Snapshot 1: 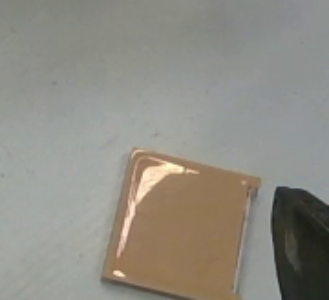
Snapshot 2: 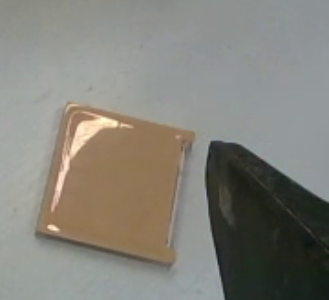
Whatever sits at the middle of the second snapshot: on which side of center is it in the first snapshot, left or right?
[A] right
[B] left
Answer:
[A]
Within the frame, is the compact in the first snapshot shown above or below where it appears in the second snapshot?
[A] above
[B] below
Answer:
[B]
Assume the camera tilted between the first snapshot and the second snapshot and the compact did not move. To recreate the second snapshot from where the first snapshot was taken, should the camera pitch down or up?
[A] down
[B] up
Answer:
[A]
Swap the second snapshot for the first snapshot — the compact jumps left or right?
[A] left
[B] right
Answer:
[B]
